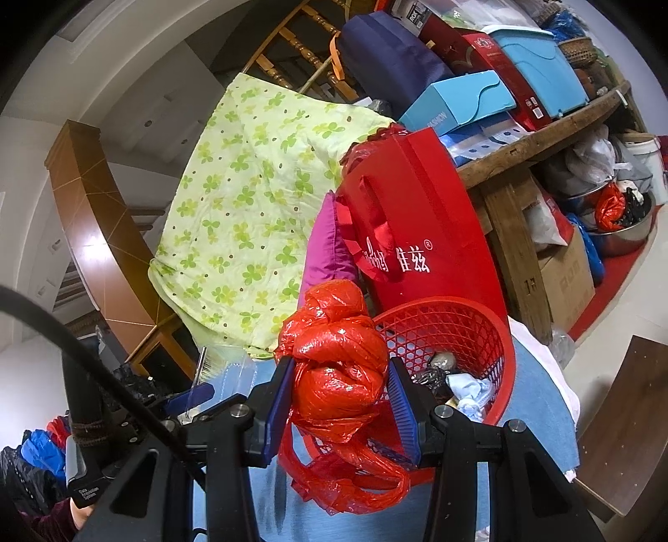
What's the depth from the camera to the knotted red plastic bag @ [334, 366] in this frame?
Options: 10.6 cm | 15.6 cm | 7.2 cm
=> 10.6 cm
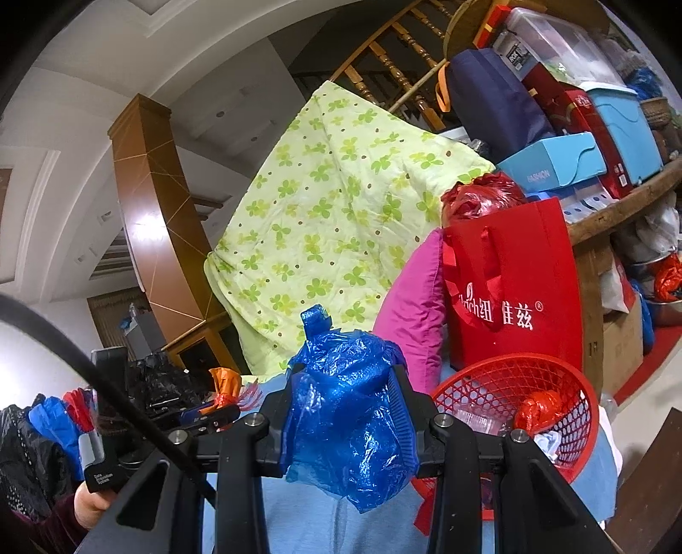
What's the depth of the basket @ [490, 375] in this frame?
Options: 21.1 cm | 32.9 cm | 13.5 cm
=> 32.9 cm
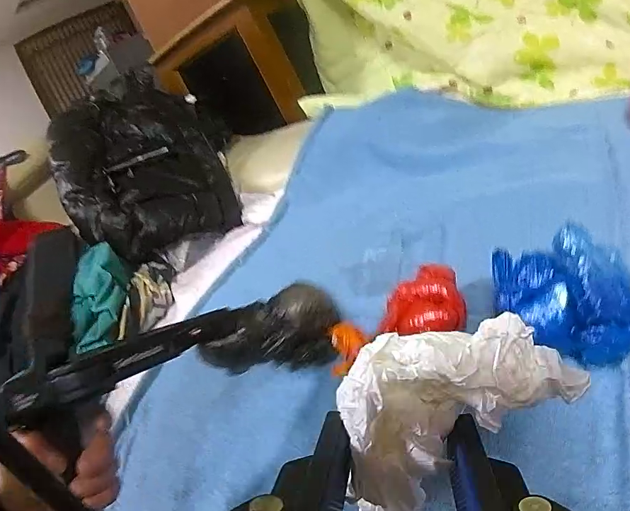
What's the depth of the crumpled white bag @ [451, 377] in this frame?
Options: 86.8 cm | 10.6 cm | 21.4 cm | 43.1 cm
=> 10.6 cm
